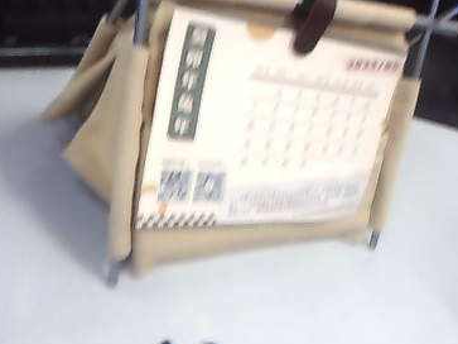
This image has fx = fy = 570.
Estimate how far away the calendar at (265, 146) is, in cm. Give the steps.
Physical span ≈ 11.3 cm
Edges: (250, 222), (289, 29)
Span in the image = √((289 − 250)² + (222 − 29)²) = 197 px
Depth = focal length × physical span / span in the image = 570 × 11.3 / 197 = 32.7 cm
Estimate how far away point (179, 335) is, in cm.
29.4
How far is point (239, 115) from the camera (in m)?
0.310
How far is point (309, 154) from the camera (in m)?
0.344
